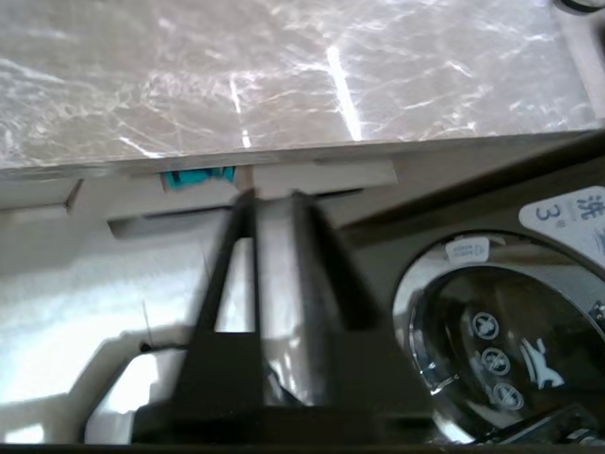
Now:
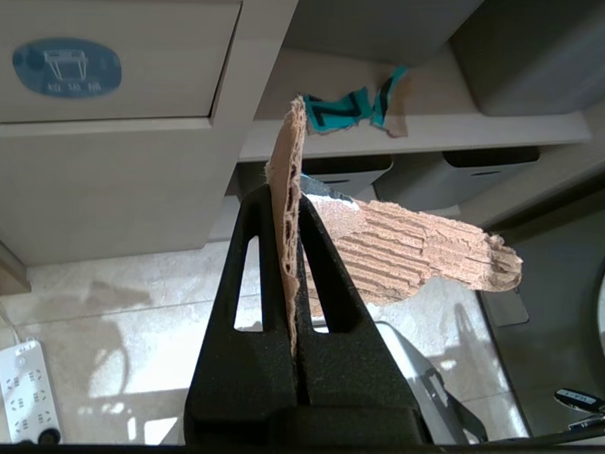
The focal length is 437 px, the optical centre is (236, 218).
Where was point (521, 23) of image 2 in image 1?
hidden
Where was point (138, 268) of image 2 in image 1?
[1, 290]
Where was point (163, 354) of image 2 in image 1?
[31, 371]
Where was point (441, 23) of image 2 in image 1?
hidden
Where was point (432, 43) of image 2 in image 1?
hidden
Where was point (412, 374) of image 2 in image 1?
hidden
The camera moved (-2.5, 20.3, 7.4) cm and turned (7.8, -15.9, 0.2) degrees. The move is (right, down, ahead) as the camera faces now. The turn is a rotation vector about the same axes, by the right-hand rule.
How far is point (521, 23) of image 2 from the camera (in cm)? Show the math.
In image 1: hidden, so can't triangulate
Depth ~ 68.0 cm
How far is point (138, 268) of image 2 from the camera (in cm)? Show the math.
In image 1: (1, 290)
Lens distortion: small
Without the rotation = (1, 290) rotated by (-7.8, 15.9, -0.2) degrees = (136, 343)
Parallax in y = 343 - 268 = 75 px
Pixels from centre = 343 - 218 = 125 px
Depth = (focal length * move down - pixels from centre * move ahead) / parallax = (437 * 20.3 - 125 * 7.4) / 75 = (8871.1 - 925) / 75 = 7946.1 / 75 = 105.9 cm
